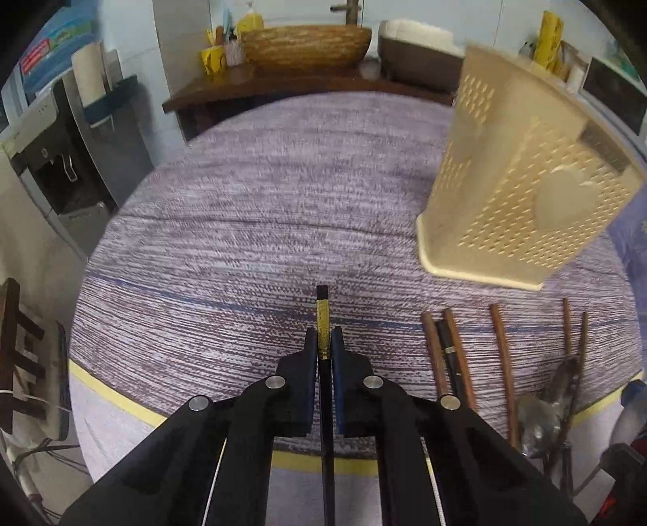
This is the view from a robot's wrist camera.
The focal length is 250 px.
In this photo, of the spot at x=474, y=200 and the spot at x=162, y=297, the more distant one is the spot at x=162, y=297.
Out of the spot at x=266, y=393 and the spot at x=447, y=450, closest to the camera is the spot at x=447, y=450.
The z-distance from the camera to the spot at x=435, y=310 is 15.4cm.
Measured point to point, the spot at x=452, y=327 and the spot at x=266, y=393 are 12.6cm apart.
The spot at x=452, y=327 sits 14.4cm from the camera.
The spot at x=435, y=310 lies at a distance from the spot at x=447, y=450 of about 11.7cm.
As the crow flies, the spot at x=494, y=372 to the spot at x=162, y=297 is 24.1cm.
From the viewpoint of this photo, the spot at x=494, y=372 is 12.9cm away.
